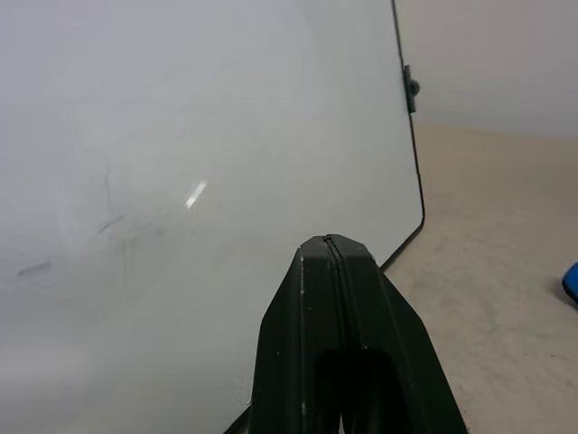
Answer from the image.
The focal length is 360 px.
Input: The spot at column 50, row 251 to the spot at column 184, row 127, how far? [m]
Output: 0.062 meters
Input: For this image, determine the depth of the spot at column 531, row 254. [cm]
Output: 25.2 centimeters
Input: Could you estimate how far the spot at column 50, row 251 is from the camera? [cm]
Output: 10.3 centimeters
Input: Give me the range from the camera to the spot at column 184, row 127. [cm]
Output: 13.3 centimeters
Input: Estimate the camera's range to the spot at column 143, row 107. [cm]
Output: 12.3 centimeters
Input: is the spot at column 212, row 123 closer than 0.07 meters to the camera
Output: No
